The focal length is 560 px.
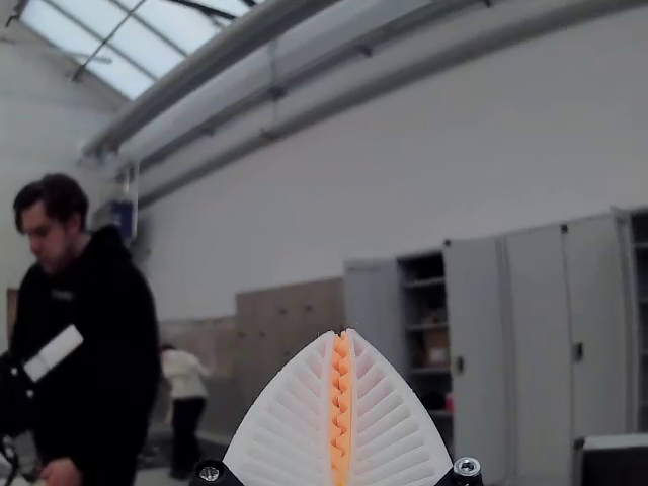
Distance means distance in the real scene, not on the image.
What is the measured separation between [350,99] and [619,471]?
3.92 meters

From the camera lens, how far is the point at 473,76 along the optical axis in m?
4.02

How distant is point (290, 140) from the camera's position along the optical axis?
5309 mm

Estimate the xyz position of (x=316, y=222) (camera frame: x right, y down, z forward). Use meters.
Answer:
(-0.134, -0.278, 5.000)

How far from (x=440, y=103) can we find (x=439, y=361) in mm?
2009

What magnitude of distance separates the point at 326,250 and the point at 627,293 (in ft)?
8.69

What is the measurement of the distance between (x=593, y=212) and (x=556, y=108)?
0.78m

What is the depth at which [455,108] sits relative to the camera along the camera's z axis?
411.3 cm

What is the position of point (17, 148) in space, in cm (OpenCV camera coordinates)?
(-364.6, -122.3, 541.3)

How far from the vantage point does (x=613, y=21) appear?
3.15 meters

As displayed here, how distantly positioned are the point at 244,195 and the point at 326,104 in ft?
4.69

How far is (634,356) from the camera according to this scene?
3053 mm

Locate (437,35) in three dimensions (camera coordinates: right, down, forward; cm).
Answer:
(84.4, -172.7, 407.4)

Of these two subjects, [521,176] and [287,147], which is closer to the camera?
[521,176]

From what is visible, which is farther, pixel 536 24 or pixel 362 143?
pixel 362 143

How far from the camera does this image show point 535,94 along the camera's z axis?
11.980ft

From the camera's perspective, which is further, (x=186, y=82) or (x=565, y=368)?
(x=186, y=82)

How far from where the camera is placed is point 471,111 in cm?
404.1

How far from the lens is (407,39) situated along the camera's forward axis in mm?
4288

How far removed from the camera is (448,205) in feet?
13.60

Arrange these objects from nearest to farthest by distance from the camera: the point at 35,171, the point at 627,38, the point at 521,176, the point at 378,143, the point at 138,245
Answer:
the point at 627,38
the point at 521,176
the point at 378,143
the point at 35,171
the point at 138,245

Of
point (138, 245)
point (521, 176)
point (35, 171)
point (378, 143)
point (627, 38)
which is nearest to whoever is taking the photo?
point (627, 38)

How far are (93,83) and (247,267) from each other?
3465 millimetres
